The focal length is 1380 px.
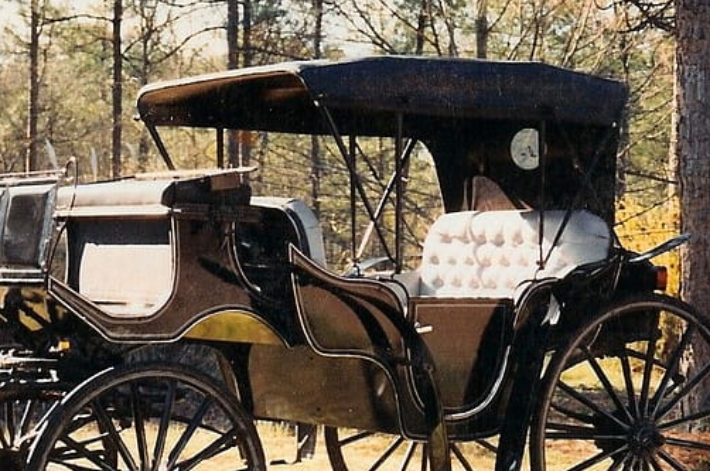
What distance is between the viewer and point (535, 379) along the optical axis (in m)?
5.11

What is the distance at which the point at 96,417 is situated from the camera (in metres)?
4.45

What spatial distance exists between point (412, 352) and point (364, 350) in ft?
0.68

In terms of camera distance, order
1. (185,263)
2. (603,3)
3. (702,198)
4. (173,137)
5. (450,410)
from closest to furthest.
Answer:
(185,263)
(450,410)
(702,198)
(603,3)
(173,137)

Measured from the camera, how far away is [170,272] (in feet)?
14.7

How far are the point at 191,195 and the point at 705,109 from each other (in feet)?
17.1

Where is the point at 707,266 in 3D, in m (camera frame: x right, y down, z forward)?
(2.26, 0.20, 8.93)

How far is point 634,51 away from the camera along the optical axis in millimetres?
18189

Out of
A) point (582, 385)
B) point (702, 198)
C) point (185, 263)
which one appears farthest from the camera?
point (582, 385)

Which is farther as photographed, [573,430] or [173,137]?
[173,137]

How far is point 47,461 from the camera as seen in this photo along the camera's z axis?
410cm

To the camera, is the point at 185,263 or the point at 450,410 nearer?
the point at 185,263

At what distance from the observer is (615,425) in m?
5.36

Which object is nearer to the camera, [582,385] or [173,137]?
[582,385]

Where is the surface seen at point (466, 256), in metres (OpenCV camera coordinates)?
(0.49, 0.09, 6.12)

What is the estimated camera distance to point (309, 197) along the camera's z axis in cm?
1952

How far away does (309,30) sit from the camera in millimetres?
20039

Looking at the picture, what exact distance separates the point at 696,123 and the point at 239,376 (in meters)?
4.54

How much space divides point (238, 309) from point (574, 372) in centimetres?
999

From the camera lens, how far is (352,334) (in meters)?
4.79

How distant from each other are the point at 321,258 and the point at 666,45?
35.6 ft

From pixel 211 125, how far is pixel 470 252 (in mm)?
1270

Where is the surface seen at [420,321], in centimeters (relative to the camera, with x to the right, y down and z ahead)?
(25, 33, 528)
